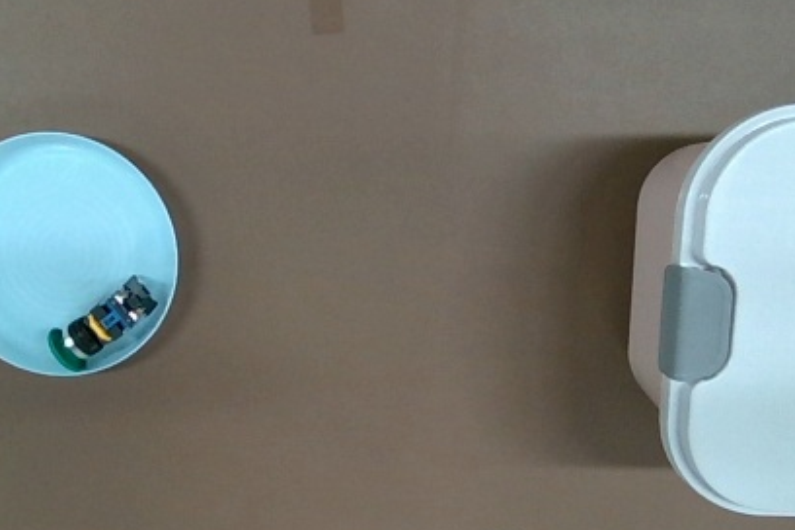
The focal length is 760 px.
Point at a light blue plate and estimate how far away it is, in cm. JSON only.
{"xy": [49, 219], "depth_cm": 57.7}
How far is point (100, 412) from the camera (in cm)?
60.3
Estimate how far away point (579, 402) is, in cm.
58.6
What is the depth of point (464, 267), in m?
0.572
